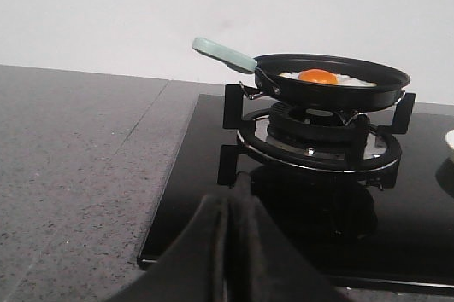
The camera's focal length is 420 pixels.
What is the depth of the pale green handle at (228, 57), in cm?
37.7
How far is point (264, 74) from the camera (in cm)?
39.8
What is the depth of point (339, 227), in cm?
30.9
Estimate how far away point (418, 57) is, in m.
0.713
